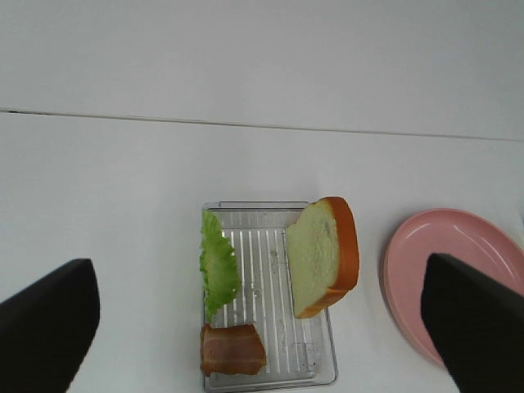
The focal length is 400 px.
> State the position of the bacon strip relative to the fingertips of the gripper as x, y, z values in inches, with the camera axes being x right, y down, z forward.
(-1.2, 6.0, 12.4)
